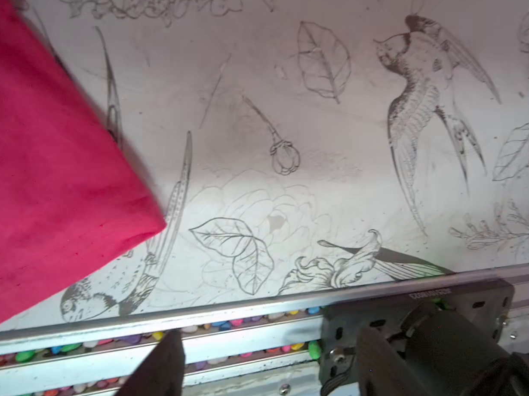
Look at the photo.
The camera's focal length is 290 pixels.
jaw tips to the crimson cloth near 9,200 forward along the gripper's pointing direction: 6.5 centimeters
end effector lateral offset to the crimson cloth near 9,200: Left 13.7 centimeters
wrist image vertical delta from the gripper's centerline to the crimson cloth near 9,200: Up 1.4 centimeters
